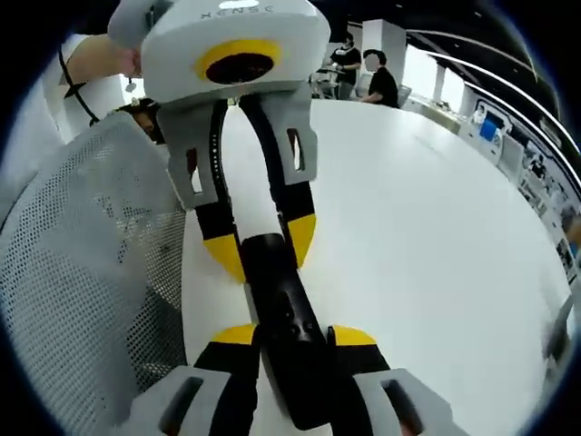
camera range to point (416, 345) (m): 0.105
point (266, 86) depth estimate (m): 0.074
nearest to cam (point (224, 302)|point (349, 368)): point (349, 368)
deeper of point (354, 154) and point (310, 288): point (354, 154)
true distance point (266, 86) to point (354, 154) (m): 0.256
